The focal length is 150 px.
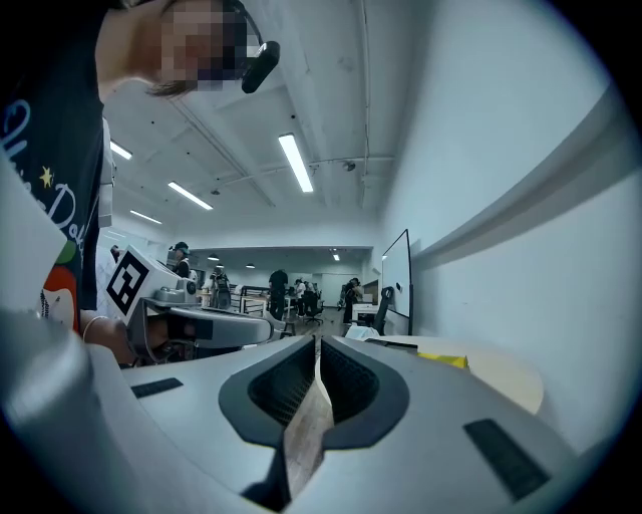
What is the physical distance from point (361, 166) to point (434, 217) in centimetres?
186.8

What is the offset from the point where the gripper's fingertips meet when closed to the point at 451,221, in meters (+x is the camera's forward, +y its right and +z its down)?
(0.729, 0.935, -0.318)

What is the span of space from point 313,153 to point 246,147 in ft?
4.13

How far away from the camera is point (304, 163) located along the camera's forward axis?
2.00 meters

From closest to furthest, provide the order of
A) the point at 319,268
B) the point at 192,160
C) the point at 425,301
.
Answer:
1. the point at 425,301
2. the point at 192,160
3. the point at 319,268

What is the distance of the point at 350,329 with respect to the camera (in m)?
1.65

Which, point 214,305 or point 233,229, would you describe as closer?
point 214,305

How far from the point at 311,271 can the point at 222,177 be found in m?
3.72

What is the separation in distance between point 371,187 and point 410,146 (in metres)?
1.46

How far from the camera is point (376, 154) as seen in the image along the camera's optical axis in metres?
1.99

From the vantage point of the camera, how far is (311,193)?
354.5 cm

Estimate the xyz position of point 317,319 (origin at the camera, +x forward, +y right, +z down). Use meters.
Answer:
(4.697, -0.025, 1.949)

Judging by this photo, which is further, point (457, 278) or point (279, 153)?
point (279, 153)

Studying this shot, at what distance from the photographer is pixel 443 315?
108.7cm

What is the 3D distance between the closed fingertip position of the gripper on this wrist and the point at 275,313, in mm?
3817

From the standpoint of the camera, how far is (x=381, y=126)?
152.7 cm

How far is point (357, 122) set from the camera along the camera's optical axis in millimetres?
1670

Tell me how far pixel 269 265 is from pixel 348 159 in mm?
4018

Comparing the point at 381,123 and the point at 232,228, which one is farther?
the point at 232,228

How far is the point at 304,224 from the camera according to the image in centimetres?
380.4

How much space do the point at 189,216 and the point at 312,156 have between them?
534.8 cm

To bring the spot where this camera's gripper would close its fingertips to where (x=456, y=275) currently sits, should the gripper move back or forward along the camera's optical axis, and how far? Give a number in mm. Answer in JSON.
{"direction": "forward", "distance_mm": 851}

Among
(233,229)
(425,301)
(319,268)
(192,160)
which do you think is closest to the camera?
(425,301)

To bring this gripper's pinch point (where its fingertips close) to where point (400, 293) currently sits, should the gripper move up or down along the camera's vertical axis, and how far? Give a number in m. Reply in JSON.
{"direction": "down", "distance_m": 0.333}

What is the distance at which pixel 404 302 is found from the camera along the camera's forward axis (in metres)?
1.42

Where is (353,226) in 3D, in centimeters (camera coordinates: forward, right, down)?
(356.6, 85.5, -80.0)

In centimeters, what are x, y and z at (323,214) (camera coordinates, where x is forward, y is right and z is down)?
(375.8, 13.3, -114.7)
